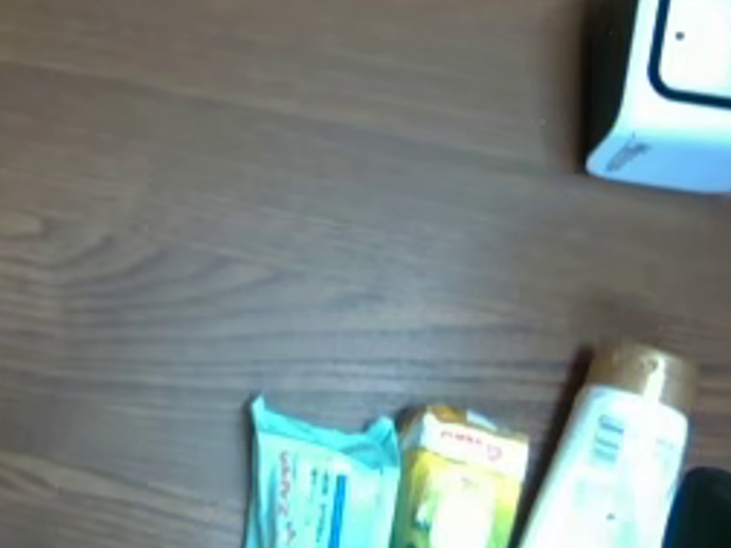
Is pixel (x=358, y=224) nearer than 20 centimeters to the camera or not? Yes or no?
no

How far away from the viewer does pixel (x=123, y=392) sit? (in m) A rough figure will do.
Estimated at 0.48 meters.

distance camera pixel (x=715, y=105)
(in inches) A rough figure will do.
It's about 20 inches away.

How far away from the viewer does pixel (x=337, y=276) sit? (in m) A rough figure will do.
Roughly 0.52 meters from the viewpoint.

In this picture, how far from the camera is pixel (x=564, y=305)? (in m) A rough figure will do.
That's 0.54 meters.

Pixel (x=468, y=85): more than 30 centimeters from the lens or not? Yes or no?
yes

